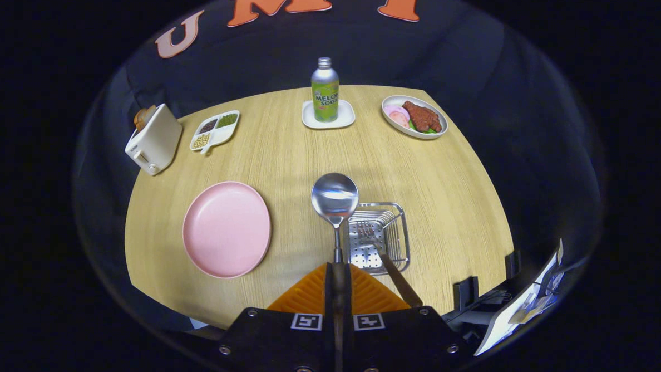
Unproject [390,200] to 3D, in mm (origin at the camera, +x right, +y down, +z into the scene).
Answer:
(114, 30, 332)

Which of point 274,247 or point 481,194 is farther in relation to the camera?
point 481,194

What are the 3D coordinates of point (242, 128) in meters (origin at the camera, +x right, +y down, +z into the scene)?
(-0.260, -0.195, 0.469)

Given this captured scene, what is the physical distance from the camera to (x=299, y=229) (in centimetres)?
30.6

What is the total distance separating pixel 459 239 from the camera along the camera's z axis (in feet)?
0.909

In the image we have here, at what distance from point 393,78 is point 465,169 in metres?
0.539

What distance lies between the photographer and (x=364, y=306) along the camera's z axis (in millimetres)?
77

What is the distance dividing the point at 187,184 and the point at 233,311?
35.7 cm

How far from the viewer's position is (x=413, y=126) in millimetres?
434

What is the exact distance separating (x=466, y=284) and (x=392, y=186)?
273 millimetres

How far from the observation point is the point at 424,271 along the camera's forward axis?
9.94 inches

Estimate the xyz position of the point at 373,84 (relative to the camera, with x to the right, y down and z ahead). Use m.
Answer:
(0.175, -0.499, 0.654)

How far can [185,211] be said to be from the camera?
1.059 ft

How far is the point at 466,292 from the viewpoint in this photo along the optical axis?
0.665ft

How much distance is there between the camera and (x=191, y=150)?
40.8cm

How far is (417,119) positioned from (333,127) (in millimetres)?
235

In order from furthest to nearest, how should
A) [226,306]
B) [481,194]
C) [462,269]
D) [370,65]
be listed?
[370,65] → [481,194] → [462,269] → [226,306]

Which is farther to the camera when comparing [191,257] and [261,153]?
[261,153]

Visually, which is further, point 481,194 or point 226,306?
point 481,194

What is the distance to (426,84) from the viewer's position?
62.3 centimetres

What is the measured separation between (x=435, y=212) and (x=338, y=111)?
0.359 metres

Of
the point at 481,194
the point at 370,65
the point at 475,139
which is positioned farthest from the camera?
the point at 475,139

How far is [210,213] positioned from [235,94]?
2.065 feet
